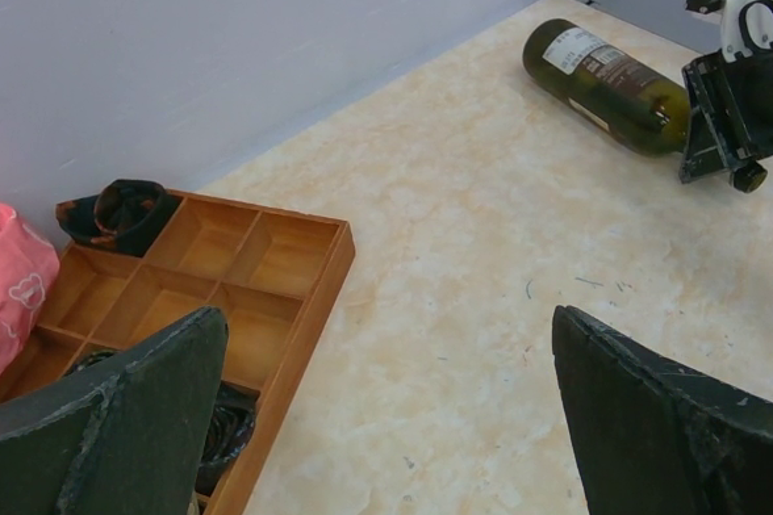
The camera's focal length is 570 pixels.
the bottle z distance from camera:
57.4 centimetres
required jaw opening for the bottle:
7.2 centimetres
